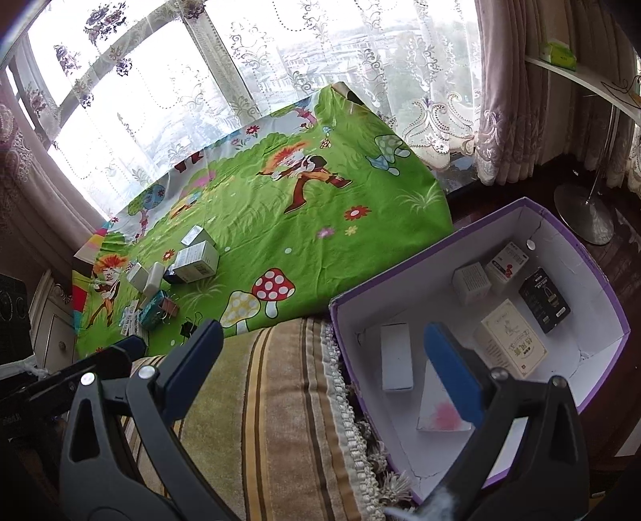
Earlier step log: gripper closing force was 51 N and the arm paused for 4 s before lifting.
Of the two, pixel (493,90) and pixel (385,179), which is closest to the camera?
The closer one is pixel (385,179).
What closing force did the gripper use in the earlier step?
The gripper used a closing force of 51 N.
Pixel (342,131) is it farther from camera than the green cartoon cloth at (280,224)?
Yes
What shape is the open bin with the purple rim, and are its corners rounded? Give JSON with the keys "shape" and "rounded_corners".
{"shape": "rectangular", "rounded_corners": true}
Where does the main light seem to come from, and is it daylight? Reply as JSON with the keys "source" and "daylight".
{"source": "window", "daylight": true}
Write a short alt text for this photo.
Robot grippers reach towards a table with a bright cartoon cloth and an open bin holding small boxes, beside a curtained window.
